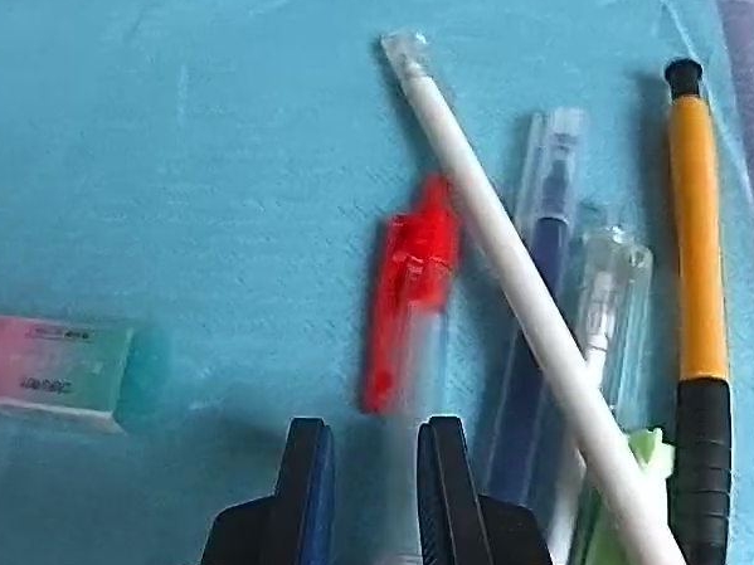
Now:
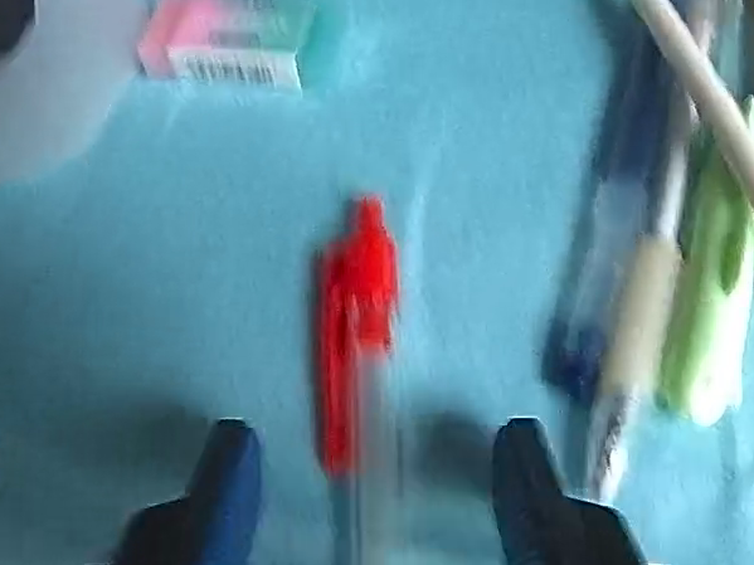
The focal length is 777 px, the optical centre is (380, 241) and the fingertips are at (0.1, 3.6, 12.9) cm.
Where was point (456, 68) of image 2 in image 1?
[304, 396]
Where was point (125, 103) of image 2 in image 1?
out of view
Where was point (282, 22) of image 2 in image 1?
[96, 359]
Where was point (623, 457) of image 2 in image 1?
out of view
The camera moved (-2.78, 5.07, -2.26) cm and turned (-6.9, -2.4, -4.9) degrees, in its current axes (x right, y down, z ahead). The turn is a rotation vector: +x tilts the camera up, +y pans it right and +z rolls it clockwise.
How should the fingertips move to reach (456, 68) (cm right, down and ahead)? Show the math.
In image 1: (304, 396)
Lens distortion: small
With the camera's turn undone = (304, 396) rotated by (6.9, 2.4, 4.9) degrees = (329, 295)
Parallax in y = 295 - 68 = 227 px
Pixels from centre = 295 - 241 = 54 px
Depth = (focal length × move down - pixels from centre × move ahead) / parallax = (777 × 5.07 - 54 × (-2.26)) / 227 = (3939.39 - (-122.04)) / 227 = 4061.43 / 227 = 17.9 cm
Right of the camera = (x - centre x) × depth / focal length = (456 - 380) × 17.9 / 777 = 1.8 cm
Down from the camera = (y - centre y) × depth / focal length = (68 - 241) × 17.9 / 777 = -4.0 cm
Offset = (right, down, depth) - fingertips = (1.8, -4.0, 17.9) - (0.1, 3.6, 12.9) = (1.7, -7.6, 5.0) cm
Would the fingertips close on that exact spot? no
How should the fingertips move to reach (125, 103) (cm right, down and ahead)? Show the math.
In image 1: out of view, so can't triangulate
Depth by eye ≈ 17.4 cm
Right of the camera ≈ -6.0 cm
Down from the camera ≈ -3.2 cm
Offset = (right, down, depth) - fingertips = (-6.0, -3.2, 17.4) - (0.1, 3.6, 12.9) = (-6.1, -6.8, 4.5) cm
Would the fingertips close on that exact spot? no
